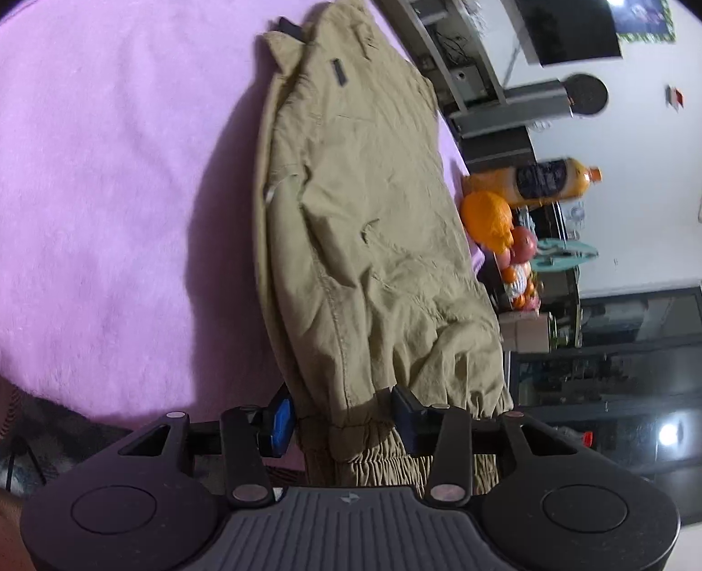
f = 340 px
Operator: Estimate the camera's range to the point at <195, 206>. [cm] A rough figure will do.
Robot: 16 cm
Operator: I want to know how far the point at <177, 203> is from the camera. [cm] A rough figure will do.
Robot: 15 cm
Operator: The point at <253, 294> — depth, in cm? A rough figure will do.
Robot: 18 cm
